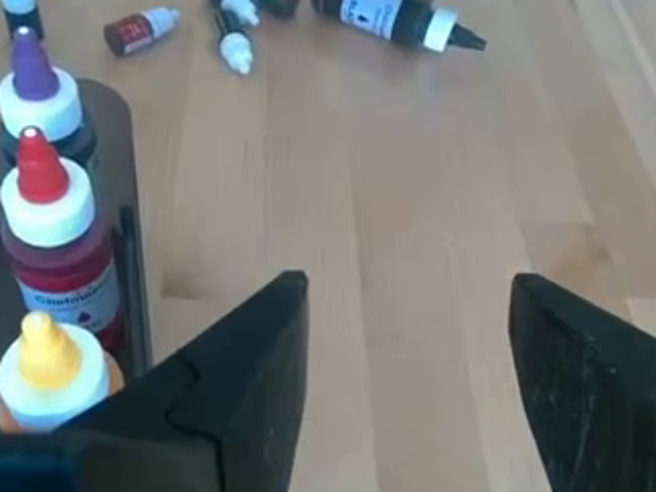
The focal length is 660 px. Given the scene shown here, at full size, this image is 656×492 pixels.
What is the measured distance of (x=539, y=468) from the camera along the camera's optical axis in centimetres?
28.3

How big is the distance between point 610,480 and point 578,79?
41.9 centimetres

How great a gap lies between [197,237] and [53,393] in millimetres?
153

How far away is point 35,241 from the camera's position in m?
0.221

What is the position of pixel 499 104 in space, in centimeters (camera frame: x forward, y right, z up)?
(41.6, 11.0, 9.2)

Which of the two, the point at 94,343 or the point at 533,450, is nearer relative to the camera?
the point at 94,343

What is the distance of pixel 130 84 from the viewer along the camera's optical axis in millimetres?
377

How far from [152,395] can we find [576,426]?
0.052 m

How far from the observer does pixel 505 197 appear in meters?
0.370

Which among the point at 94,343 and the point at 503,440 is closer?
the point at 94,343

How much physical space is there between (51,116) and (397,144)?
0.204 m

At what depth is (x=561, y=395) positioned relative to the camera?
0.286 ft

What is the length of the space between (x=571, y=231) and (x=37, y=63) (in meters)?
0.281

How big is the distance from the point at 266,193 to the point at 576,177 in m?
0.187

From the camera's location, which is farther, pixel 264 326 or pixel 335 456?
pixel 335 456

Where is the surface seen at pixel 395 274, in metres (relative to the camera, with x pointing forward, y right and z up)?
(0.329, 0.034, -0.014)

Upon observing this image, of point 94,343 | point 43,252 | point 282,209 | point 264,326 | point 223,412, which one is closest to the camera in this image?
point 223,412

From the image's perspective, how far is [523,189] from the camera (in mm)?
377

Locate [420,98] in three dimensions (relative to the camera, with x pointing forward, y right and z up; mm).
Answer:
(408, 58, 93)

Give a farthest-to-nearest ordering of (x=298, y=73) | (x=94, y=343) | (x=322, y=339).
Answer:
(x=298, y=73), (x=322, y=339), (x=94, y=343)

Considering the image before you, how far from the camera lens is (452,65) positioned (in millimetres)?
432

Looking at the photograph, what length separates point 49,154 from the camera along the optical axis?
8.23 inches

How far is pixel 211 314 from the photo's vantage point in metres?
0.302
